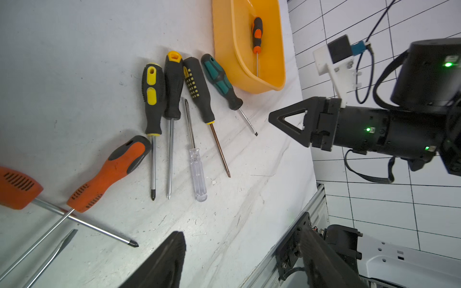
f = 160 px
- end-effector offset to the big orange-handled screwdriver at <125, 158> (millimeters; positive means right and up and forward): -113, +2, +78
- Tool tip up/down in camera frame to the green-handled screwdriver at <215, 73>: up
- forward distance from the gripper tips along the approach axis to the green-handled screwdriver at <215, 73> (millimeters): 219
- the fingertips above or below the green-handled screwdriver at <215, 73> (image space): below
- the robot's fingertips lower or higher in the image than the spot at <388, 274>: higher
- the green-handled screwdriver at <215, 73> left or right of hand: left
